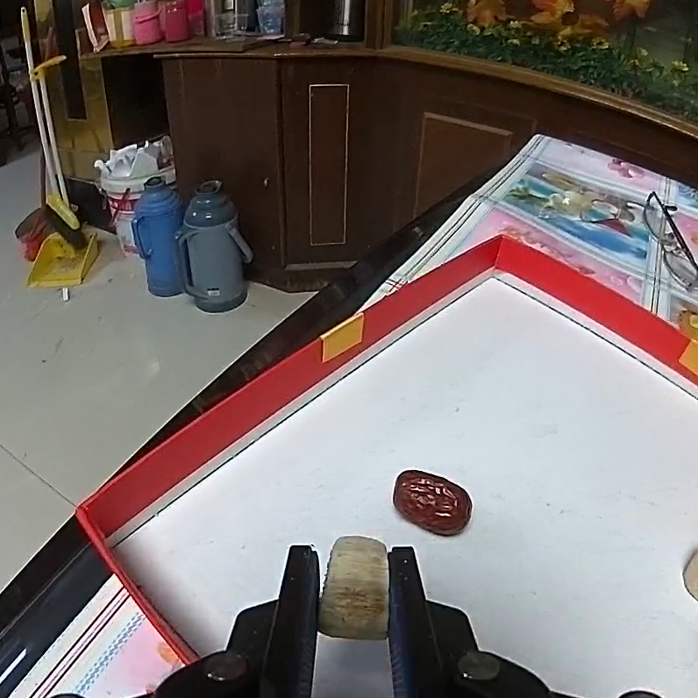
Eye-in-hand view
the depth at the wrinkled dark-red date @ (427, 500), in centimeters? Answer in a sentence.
Measured from the camera, the wrinkled dark-red date @ (427, 500) is 17.3 centimeters away.
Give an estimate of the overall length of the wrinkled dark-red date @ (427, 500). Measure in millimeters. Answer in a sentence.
The real-world length of the wrinkled dark-red date @ (427, 500) comes to approximately 27 millimeters.
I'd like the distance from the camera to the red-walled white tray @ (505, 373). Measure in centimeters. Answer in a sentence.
The red-walled white tray @ (505, 373) appears at a camera distance of 24.1 centimeters.
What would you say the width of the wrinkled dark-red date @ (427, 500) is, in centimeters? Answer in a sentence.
In reality, the wrinkled dark-red date @ (427, 500) is 1.8 centimeters wide.
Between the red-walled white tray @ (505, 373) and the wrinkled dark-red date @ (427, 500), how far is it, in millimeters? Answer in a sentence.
The wrinkled dark-red date @ (427, 500) and the red-walled white tray @ (505, 373) are 95 millimeters apart.
